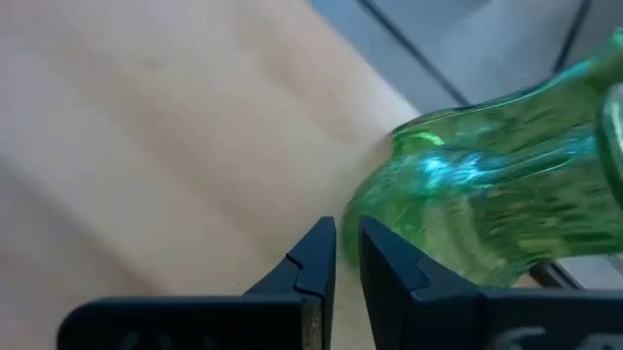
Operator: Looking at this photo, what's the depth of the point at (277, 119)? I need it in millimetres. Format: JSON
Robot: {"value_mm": 191}
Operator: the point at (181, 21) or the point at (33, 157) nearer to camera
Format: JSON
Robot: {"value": "point at (33, 157)"}
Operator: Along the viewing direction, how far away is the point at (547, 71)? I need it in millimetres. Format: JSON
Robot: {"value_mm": 2208}
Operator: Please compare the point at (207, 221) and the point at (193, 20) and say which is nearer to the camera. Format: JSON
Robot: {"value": "point at (207, 221)"}
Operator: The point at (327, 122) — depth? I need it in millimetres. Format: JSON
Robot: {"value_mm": 205}
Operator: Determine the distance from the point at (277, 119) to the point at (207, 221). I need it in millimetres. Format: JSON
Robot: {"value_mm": 73}
